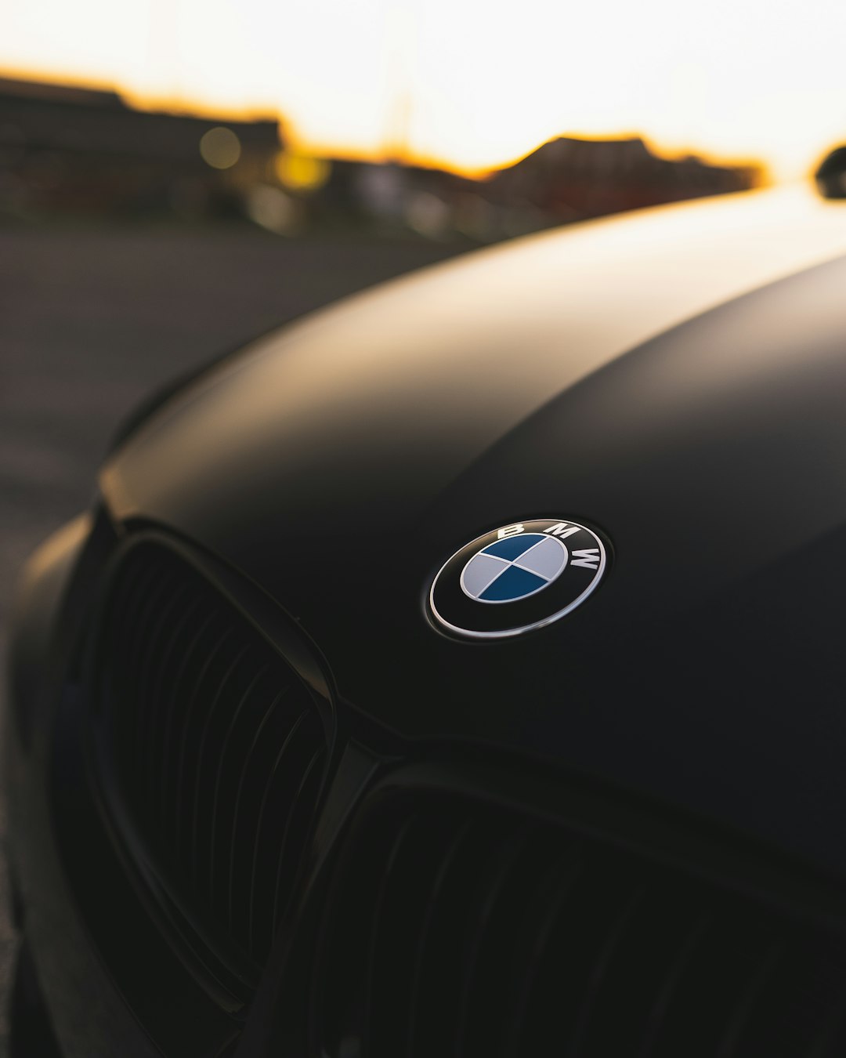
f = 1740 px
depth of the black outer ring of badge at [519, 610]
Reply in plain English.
It's 751 millimetres away.
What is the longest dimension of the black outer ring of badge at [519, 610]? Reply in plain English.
I'd guess 79 millimetres.
